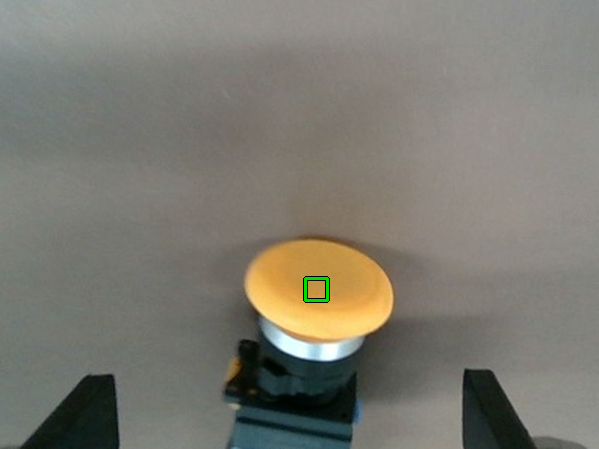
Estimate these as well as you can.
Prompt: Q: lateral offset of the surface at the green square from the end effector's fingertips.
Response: 0.7 cm right

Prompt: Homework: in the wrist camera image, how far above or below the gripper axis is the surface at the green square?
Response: 3.2 cm up

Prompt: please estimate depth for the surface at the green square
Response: 14.9 cm

